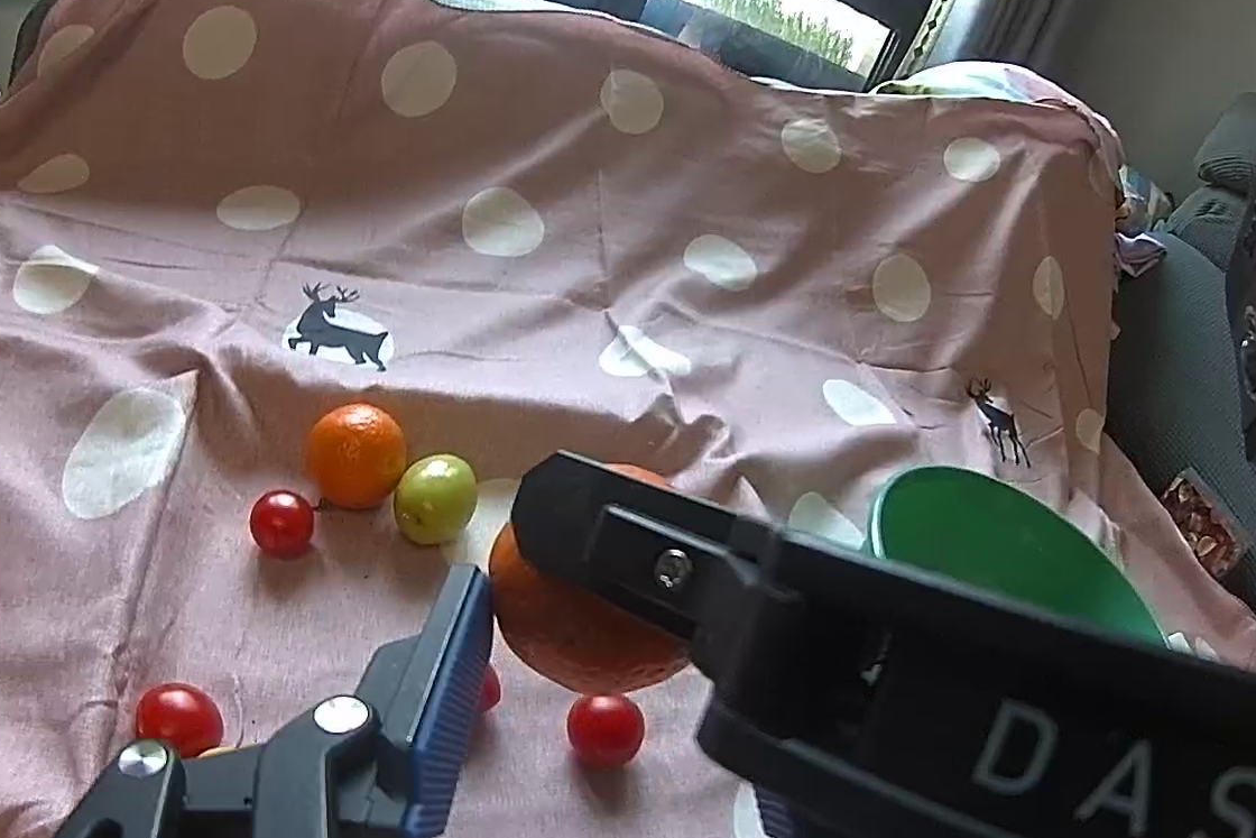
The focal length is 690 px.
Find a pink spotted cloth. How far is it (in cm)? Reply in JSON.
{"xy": [59, 401], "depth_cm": 24.7}
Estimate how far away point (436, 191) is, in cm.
50.9
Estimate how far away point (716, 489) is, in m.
0.337
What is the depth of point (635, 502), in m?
0.091
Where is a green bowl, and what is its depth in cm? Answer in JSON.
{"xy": [969, 527], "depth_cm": 34.4}
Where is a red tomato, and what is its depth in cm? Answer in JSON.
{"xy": [177, 715], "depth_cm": 16.4}
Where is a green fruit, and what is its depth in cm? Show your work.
Location: (433, 502)
Opposite edges: (435, 454), (435, 544)
Size in pixels = 544 − 454 = 90 px
True size ≈ 3.8 cm
Distance from the camera = focal length × true size ÷ size in pixels = 690 × 3.8 ÷ 90 = 29.1 cm
